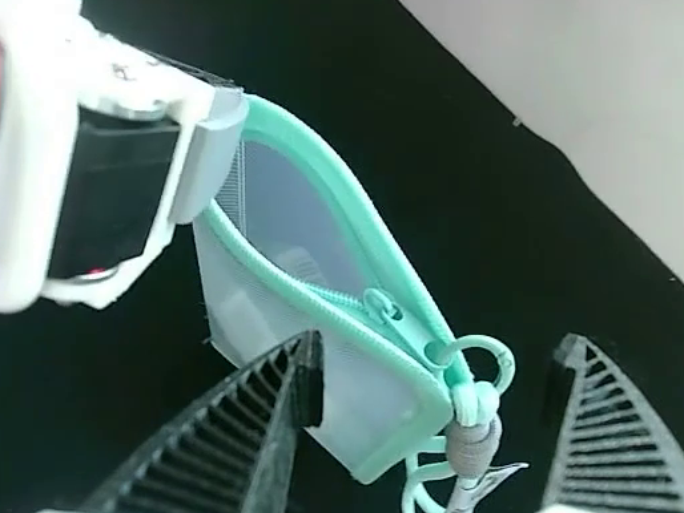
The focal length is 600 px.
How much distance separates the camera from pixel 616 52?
0.381 metres

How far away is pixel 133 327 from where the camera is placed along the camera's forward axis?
0.377 meters

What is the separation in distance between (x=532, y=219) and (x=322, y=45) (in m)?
0.240

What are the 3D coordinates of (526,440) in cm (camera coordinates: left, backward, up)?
(-11.9, -39.0, -11.9)

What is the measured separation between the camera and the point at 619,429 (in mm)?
95

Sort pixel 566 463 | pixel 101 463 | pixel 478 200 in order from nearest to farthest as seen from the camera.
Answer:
pixel 566 463 < pixel 101 463 < pixel 478 200

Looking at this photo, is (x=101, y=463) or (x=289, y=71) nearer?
(x=101, y=463)

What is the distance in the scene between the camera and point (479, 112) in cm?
51.6

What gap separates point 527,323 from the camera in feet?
1.432

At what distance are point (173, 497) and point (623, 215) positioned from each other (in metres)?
0.423

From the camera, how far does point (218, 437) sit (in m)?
0.099

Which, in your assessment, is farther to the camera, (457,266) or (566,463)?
(457,266)

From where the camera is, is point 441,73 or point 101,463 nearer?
point 101,463

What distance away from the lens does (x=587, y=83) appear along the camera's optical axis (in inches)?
16.12

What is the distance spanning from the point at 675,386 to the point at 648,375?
0.066ft

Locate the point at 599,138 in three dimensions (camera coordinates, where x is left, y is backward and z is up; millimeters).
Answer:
(-181, -424, 83)

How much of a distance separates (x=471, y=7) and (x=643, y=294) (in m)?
0.255

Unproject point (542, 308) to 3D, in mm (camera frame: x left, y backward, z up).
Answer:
(-148, -445, -39)

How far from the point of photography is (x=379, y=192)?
1.553ft

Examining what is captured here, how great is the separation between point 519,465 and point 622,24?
0.281m

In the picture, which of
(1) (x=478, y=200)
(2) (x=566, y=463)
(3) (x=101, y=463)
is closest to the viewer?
(2) (x=566, y=463)

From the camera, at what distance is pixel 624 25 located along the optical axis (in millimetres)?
367

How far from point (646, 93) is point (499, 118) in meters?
0.147
